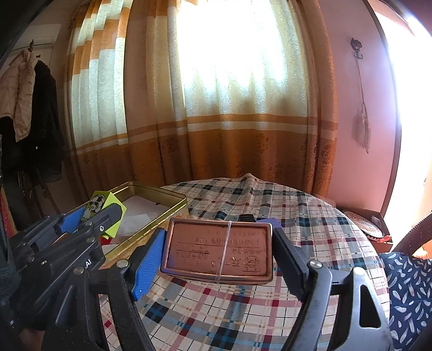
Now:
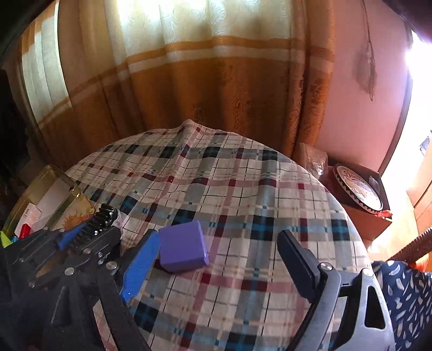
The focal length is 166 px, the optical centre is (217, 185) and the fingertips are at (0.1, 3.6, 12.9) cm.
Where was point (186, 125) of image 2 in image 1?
[247, 176]
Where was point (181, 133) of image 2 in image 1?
[244, 181]
